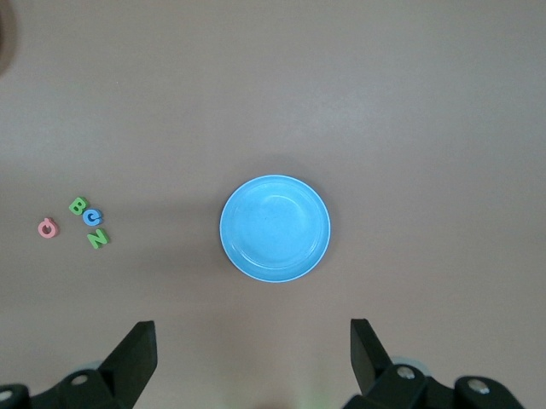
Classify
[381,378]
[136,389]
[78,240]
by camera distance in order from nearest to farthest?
[381,378] < [136,389] < [78,240]

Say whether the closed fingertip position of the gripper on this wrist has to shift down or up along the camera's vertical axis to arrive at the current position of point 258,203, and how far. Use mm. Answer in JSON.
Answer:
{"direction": "up", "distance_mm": 65}

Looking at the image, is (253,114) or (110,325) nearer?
(253,114)

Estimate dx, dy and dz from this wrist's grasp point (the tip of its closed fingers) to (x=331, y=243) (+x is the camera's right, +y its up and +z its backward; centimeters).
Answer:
(11.7, -1.0, -45.6)

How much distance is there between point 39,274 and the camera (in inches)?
25.31

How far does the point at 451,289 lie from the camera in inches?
24.77

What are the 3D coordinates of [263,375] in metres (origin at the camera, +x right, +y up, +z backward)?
(-0.024, -0.345, -0.668)

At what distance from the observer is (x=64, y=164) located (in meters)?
0.605

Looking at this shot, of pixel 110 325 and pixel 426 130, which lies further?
pixel 110 325

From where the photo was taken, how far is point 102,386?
0.333ft

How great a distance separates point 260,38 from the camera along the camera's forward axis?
0.564 m

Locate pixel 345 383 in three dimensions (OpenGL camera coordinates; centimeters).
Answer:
(14.3, -36.1, -66.7)

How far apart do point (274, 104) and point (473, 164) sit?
0.374m

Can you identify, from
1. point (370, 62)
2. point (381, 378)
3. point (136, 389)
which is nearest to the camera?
point (381, 378)

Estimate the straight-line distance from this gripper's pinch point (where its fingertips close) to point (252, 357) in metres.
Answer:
0.556

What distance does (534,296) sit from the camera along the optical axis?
2.061ft

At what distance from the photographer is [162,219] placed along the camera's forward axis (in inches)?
24.35

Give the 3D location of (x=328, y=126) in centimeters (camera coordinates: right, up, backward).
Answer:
(9.5, 14.1, -58.5)

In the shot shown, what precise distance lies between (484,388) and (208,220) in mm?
556

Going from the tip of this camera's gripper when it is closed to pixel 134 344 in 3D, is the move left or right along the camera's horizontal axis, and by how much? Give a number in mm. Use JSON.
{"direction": "left", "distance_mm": 44}

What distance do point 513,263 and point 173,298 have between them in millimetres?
654

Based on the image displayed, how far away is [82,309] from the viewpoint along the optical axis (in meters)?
0.653

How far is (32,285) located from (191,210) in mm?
358

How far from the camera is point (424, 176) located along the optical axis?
23.46 inches

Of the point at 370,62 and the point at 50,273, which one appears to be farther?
the point at 50,273

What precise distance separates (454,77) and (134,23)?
0.561 m

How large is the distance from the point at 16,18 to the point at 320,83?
53.6 centimetres
